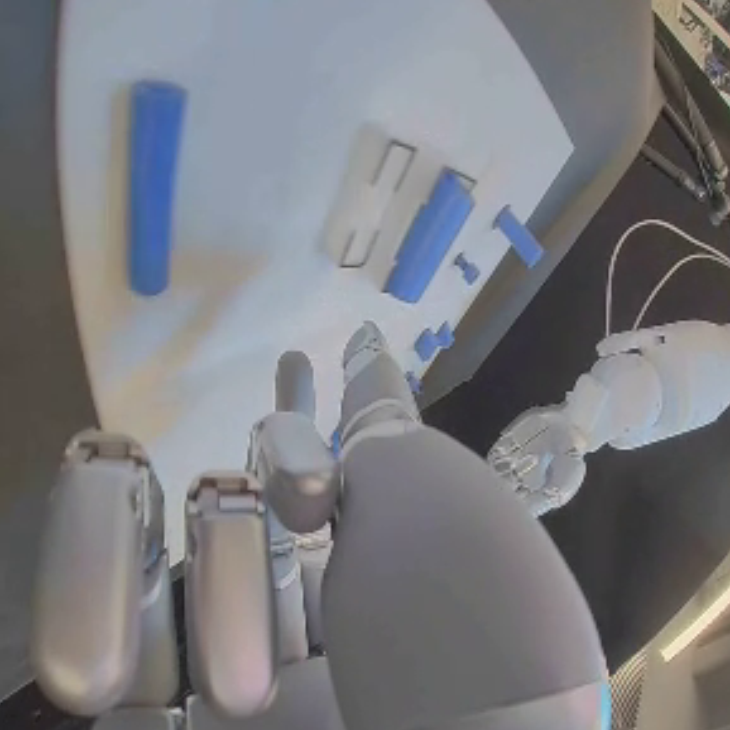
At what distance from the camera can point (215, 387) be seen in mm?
174

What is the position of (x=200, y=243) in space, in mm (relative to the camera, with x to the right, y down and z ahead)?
(-59, -37, 116)

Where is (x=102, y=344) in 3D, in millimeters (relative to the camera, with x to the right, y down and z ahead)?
(-96, -10, 105)

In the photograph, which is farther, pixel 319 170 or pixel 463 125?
pixel 463 125

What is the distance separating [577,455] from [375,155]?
34.6 cm

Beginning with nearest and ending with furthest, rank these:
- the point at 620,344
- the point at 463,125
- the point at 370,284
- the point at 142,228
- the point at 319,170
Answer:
the point at 142,228 < the point at 319,170 < the point at 463,125 < the point at 370,284 < the point at 620,344

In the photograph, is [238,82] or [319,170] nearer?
[238,82]

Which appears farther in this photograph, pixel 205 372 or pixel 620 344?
pixel 620 344

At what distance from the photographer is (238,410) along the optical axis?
0.664 ft

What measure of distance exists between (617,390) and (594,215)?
1.507 feet

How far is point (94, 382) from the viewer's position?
4.35 inches

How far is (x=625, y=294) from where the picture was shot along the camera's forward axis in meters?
0.614

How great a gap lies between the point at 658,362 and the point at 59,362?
496mm

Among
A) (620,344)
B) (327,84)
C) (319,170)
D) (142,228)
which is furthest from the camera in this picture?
(620,344)

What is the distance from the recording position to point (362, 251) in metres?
0.170

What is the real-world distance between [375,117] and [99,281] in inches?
4.51

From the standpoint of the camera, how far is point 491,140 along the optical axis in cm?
19.9

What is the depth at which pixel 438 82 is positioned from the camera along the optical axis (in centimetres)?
14.0

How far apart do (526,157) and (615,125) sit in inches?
9.20

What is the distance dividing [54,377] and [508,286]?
540 mm

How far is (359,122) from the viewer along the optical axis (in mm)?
131

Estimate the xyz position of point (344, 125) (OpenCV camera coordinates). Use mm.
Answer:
(-8, -77, 127)

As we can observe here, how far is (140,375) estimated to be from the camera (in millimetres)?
128
